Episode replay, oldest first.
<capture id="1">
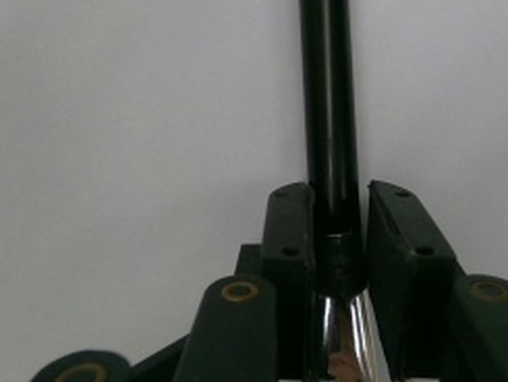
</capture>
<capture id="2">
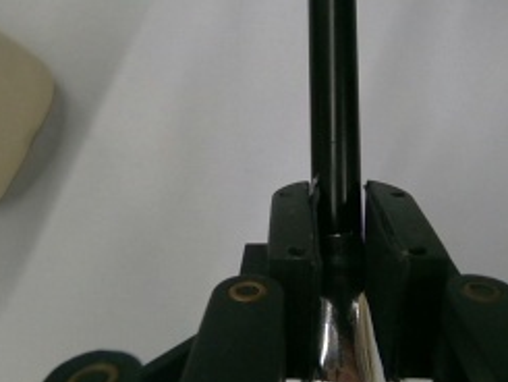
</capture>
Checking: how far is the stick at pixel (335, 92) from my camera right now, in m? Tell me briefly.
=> About 0.088 m from the camera.
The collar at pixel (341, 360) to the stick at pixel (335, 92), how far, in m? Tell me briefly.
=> Approximately 0.052 m.
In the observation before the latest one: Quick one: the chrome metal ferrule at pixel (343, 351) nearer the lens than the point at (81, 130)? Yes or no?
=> yes
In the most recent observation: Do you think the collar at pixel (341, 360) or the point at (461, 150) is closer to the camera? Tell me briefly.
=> The collar at pixel (341, 360) is nearer the lens.
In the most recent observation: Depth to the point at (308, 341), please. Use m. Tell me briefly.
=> Estimated at 0.077 m.
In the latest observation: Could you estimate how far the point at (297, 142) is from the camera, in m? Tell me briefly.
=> That's 0.194 m.
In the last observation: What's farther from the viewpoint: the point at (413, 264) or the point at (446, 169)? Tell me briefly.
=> The point at (446, 169), by depth.
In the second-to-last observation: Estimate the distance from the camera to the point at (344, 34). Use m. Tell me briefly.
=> Maybe 0.090 m.
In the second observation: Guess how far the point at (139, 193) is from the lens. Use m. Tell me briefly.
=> Around 0.206 m.
